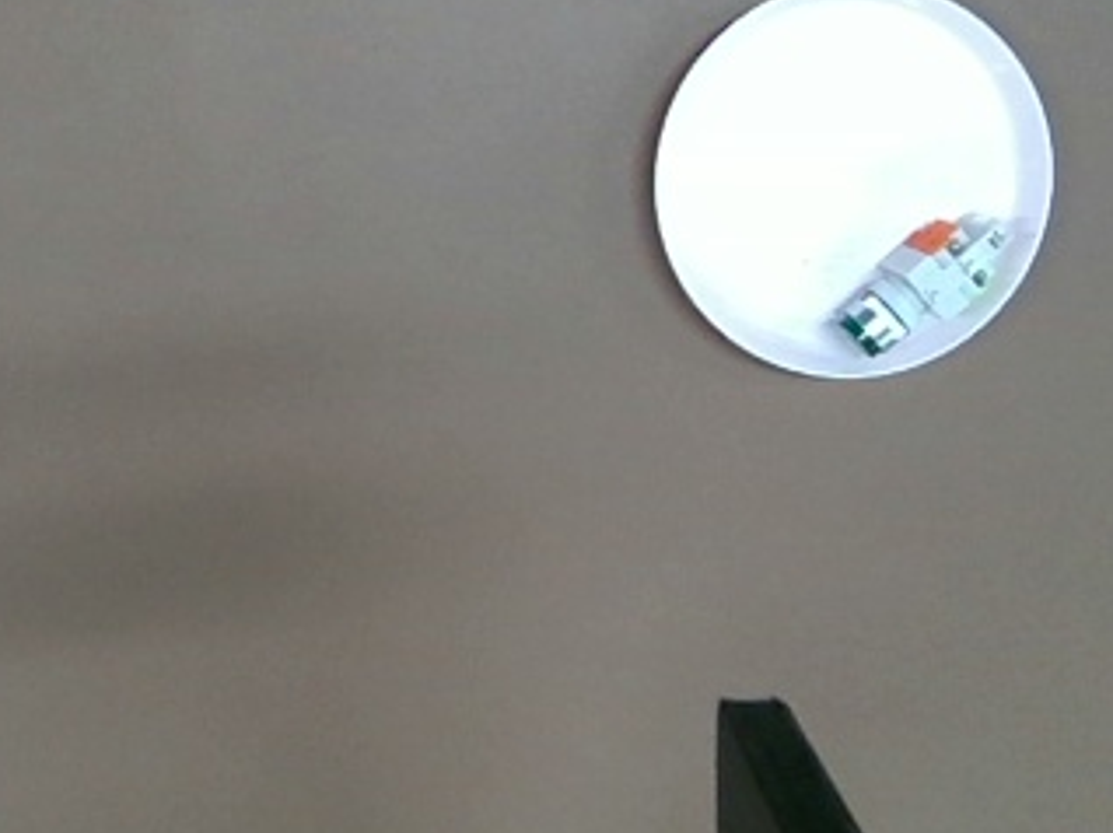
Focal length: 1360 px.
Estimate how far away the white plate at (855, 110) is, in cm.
63.7
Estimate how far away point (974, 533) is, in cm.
65.8
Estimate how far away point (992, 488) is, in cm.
65.6
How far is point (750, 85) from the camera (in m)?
0.629
